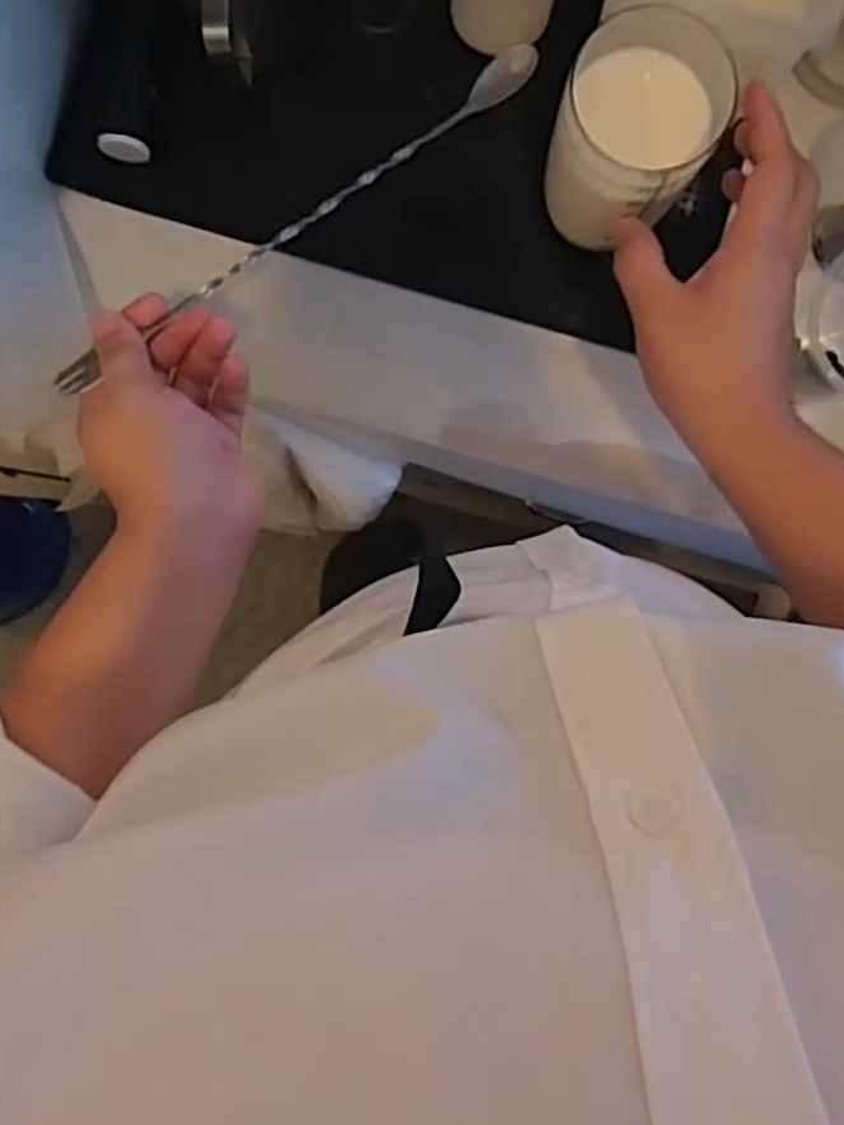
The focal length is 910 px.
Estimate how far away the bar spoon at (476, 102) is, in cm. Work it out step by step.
Edge pixels: (58, 393), (537, 53)
Real size across the view ≈ 32.1 cm
Size in pixels = √((537 - 58)² + (393 - 53)²) = 587 px
Depth = focal length · real size / size in pixels = 910 · 32.1 / 587 = 49.8 cm
